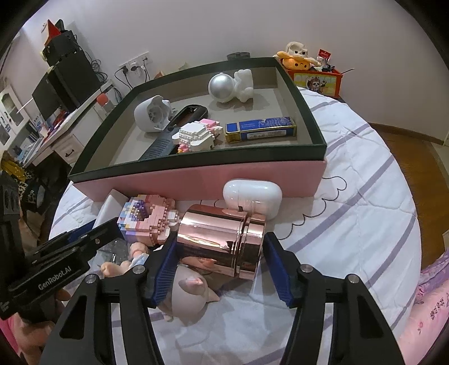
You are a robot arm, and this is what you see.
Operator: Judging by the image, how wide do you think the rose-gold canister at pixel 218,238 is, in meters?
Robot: 0.053 meters
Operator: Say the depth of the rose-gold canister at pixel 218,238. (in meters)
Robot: 0.100 meters
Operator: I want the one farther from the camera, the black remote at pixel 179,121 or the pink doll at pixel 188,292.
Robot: The black remote
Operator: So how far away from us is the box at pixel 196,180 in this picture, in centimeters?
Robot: 13.5 centimeters
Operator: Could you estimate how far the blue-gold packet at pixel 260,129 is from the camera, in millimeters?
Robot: 174 millimeters
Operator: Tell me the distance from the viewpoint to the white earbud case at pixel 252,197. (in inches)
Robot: 4.5 inches
